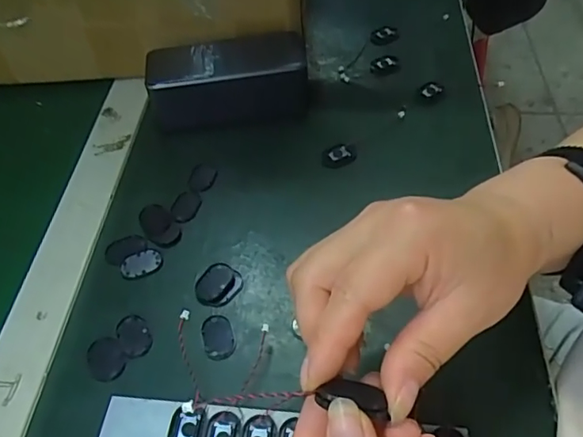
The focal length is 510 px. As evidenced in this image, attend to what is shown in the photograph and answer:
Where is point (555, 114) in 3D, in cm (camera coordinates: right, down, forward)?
(78.4, -30.9, 152.4)

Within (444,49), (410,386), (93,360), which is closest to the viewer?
(410,386)

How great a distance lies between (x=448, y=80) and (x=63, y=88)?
356 mm

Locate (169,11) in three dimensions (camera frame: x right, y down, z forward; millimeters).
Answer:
(-103, -174, 431)

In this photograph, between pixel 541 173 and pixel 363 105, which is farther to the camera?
pixel 363 105

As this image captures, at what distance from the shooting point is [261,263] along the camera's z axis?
0.351m

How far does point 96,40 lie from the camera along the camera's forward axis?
459 mm

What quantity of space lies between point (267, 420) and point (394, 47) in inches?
14.31

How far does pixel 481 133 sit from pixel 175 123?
9.98 inches

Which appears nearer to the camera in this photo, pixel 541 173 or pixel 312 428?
pixel 312 428

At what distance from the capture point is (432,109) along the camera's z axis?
447 millimetres

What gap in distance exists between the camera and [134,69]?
1.569 ft

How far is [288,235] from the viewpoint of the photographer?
1.182 ft

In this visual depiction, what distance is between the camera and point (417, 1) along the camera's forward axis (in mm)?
539

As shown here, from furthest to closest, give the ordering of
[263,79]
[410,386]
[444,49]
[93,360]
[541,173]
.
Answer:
[444,49] → [263,79] → [93,360] → [541,173] → [410,386]

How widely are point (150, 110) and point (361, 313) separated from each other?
28.6cm

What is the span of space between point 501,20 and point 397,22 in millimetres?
601

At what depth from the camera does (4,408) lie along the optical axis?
0.297 metres

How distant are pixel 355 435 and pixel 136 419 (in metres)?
0.151

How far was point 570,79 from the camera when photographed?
1.605m

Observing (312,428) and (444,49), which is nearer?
(312,428)

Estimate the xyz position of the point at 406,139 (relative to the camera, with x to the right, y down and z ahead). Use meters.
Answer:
(0.094, -0.065, 0.421)

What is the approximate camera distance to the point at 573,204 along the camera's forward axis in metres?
0.249
